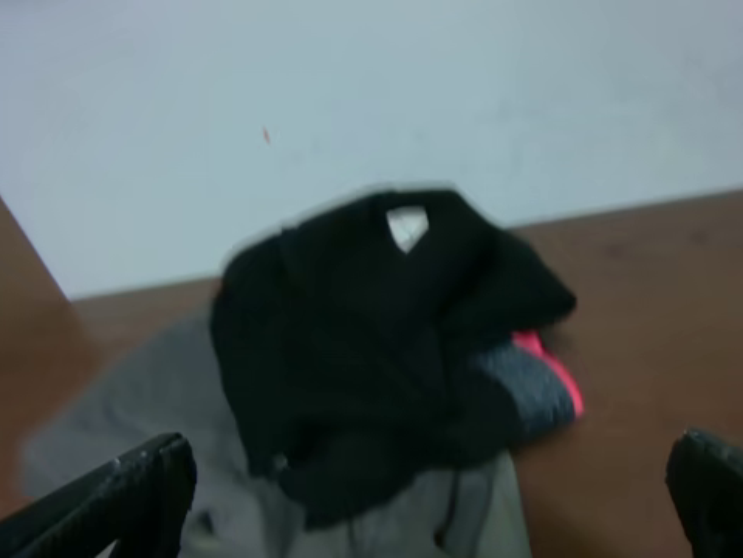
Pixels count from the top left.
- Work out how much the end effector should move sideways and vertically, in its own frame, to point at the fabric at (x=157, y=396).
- Left 0.180 meters / down 0.139 meters
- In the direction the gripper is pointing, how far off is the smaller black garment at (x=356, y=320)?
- 0.178 meters
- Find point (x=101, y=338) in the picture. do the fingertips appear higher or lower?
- Lower
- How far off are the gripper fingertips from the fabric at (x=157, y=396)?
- 0.296 meters
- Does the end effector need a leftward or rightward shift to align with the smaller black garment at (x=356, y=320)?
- Left
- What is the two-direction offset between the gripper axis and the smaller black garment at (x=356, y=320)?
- Left 0.043 meters / down 0.075 meters
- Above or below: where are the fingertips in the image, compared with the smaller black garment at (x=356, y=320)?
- Below
